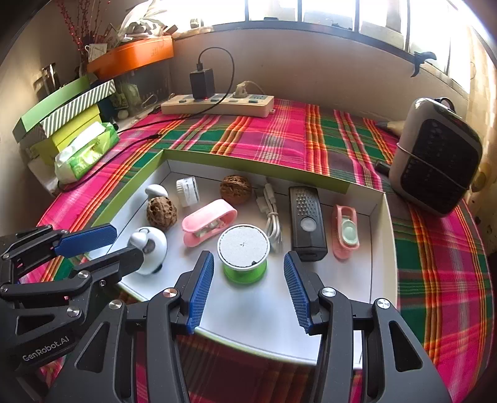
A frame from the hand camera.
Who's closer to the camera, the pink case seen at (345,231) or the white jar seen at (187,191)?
pink case
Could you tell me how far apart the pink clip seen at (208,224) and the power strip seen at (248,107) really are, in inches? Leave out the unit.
10.7
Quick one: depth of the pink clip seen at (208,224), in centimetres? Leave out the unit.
14.3
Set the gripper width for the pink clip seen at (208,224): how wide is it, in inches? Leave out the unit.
1.0
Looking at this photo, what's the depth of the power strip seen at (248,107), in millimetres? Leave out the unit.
324
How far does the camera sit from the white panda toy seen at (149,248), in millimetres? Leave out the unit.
131
